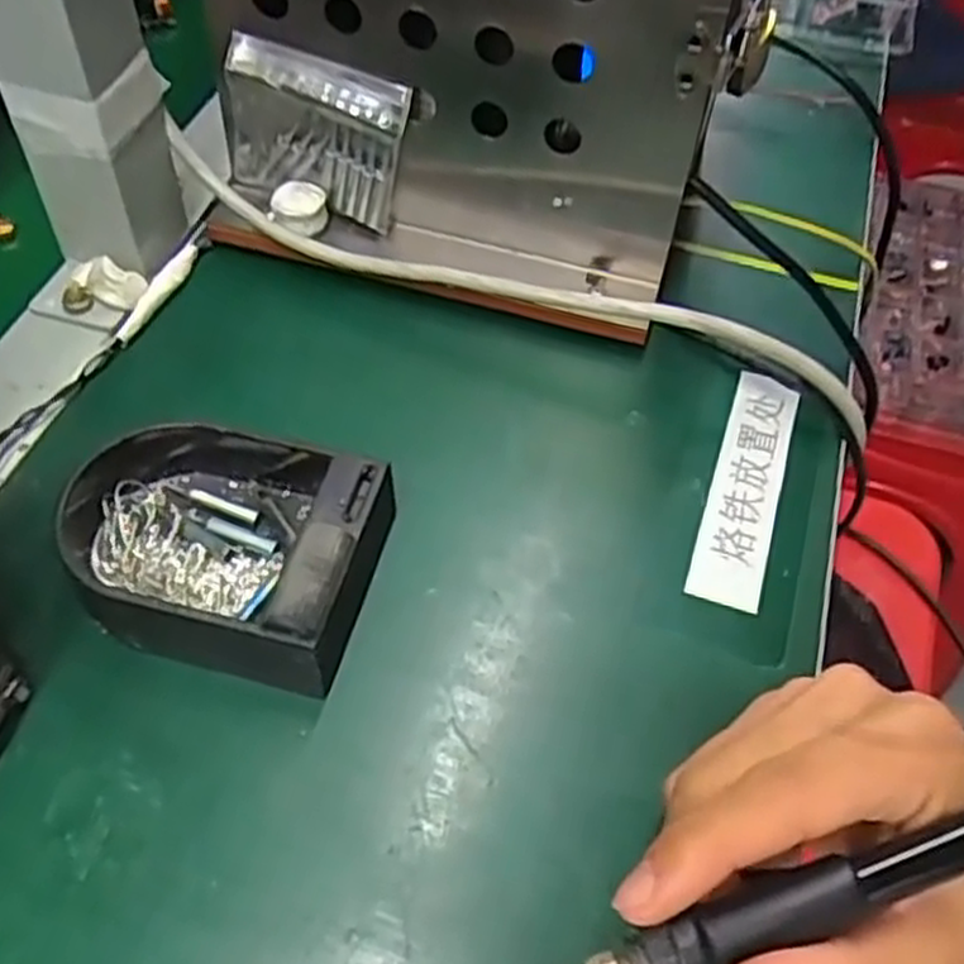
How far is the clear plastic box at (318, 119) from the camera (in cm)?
41.0
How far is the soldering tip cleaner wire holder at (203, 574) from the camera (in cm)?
32.8
